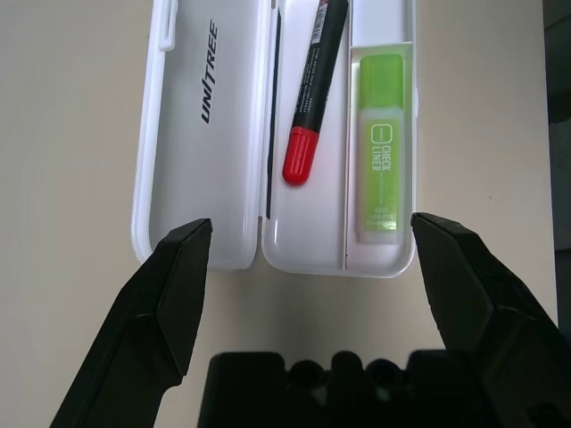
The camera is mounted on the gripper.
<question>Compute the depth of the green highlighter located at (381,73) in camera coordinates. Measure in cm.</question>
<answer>Close to 20.7 centimeters.</answer>
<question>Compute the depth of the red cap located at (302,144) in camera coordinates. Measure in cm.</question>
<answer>Close to 20.7 centimeters.</answer>
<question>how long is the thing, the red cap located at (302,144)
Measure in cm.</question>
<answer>About 3.4 centimeters.</answer>
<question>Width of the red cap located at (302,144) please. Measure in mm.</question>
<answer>Something like 16 millimeters.</answer>
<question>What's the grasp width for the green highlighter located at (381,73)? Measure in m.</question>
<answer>Looks like 0.024 meters.</answer>
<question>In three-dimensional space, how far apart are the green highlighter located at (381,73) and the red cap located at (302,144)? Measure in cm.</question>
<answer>Approximately 6.3 centimeters.</answer>
